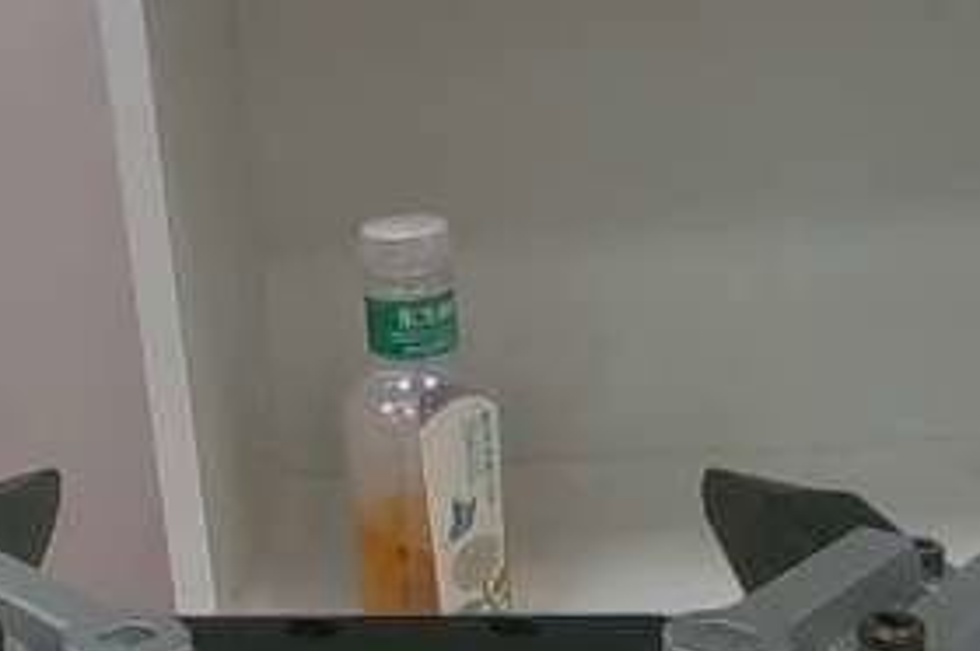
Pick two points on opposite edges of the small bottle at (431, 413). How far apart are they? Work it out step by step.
Physical size ≈ 6.6 cm
Edges: (349, 418), (496, 410)
Size in the image = sqrt((496 - 349)^2 + (418 - 410)^2) = 147 px
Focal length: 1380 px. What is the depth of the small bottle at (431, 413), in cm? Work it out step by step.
Depth = focal length * physical size / size in the image = 1380 * 6.6 / 147 = 62.0 cm
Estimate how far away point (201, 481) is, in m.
0.60
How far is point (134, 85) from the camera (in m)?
0.56
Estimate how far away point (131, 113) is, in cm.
56.7
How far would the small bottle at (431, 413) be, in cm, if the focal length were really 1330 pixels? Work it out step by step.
Depth = focal length * physical size / size in the image = 1330 * 6.6 / 147 = 59.7 cm
